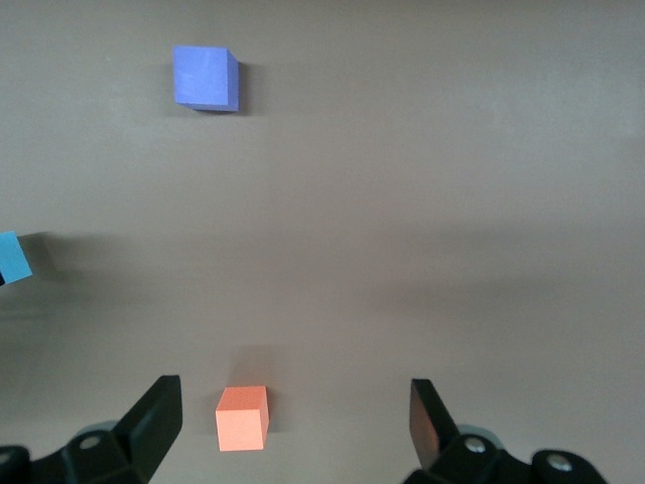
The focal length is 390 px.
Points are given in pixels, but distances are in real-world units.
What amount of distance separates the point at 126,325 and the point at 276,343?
0.216 m

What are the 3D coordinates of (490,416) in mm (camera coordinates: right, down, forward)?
(255, 267, 597)

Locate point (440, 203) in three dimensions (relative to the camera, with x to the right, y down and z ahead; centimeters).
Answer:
(15.6, -5.4, 52.4)

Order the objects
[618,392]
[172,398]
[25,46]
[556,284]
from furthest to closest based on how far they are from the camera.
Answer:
[618,392], [556,284], [25,46], [172,398]

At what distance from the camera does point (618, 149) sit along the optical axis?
1.685 ft

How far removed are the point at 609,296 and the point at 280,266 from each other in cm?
47.4

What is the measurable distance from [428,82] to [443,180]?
0.416ft

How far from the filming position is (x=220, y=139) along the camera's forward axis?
0.501m

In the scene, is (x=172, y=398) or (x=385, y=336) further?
(x=385, y=336)

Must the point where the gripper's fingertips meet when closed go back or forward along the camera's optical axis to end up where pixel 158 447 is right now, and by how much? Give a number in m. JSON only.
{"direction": "back", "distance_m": 0.032}

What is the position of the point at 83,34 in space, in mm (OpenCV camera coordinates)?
(-295, -254, 471)

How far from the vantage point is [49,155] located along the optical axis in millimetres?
500

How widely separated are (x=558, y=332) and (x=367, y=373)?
28.8 cm

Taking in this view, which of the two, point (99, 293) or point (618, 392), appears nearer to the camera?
point (99, 293)

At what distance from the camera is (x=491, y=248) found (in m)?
0.539

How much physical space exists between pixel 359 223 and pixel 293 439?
13.78 inches

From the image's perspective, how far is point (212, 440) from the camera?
59.8cm

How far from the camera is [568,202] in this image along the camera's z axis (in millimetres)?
527

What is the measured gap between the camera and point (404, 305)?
55.4 centimetres

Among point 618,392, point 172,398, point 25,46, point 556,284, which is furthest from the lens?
point 618,392

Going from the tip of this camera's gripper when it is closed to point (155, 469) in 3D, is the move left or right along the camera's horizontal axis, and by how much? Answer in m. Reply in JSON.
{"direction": "left", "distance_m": 0.045}

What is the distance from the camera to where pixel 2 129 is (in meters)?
0.492

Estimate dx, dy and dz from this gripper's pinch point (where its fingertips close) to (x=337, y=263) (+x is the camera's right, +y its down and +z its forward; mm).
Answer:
(27, -32, 376)

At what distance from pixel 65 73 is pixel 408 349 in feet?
1.913

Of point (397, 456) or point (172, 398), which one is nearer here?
point (172, 398)

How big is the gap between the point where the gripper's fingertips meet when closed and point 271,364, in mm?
429

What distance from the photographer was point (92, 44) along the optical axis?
0.473 m
